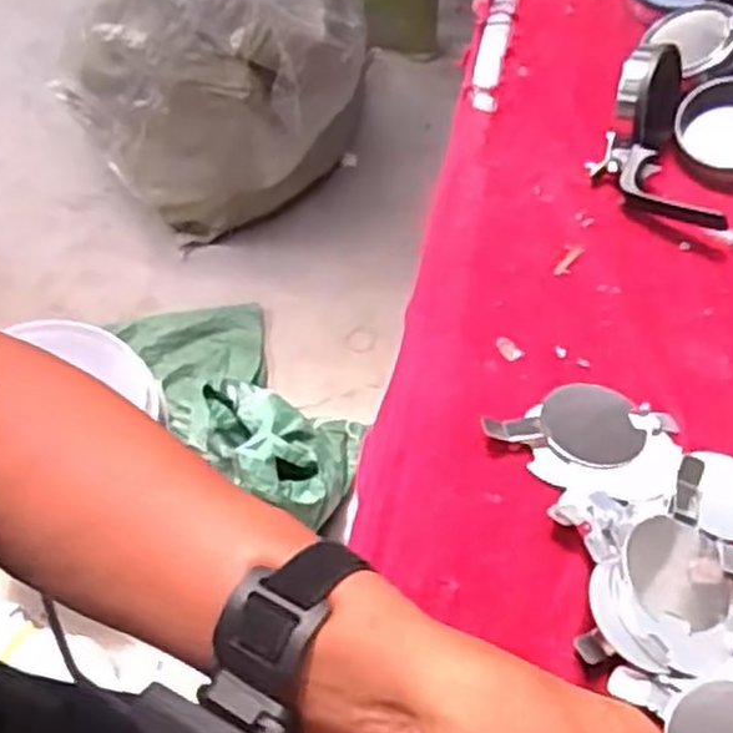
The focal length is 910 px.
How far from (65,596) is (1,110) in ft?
6.167

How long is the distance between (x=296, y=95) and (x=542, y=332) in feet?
3.541

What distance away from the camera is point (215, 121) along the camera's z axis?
1.515 meters

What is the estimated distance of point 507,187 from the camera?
60.8 centimetres

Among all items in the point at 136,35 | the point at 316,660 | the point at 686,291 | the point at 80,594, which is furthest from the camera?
the point at 136,35

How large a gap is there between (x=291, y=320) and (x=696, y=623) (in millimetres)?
1200

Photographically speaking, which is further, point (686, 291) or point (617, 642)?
point (686, 291)

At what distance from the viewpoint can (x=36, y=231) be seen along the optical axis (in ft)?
5.753

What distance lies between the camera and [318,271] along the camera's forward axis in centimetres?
164.8

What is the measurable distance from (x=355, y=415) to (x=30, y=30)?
1.507 m

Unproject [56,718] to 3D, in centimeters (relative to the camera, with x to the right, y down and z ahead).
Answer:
(-16.5, 18.8, 47.8)

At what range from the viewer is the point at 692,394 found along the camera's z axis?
50.2cm

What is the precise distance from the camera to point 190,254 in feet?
5.533

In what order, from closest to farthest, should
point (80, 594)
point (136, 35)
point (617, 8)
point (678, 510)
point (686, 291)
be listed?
point (80, 594) → point (678, 510) → point (686, 291) → point (617, 8) → point (136, 35)

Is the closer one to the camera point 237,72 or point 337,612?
point 337,612

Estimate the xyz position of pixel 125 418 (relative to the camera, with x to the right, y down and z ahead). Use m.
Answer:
(-0.106, 0.023, 0.400)

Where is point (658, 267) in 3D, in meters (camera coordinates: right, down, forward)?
(0.182, -0.061, 0.568)

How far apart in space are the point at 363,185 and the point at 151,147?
1.305 ft

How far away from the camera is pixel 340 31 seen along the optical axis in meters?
1.508

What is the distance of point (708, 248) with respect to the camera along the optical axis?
0.579 metres

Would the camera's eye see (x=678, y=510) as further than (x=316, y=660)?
Yes

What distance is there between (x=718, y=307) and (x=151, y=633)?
38.2 centimetres

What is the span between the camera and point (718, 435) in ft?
1.588
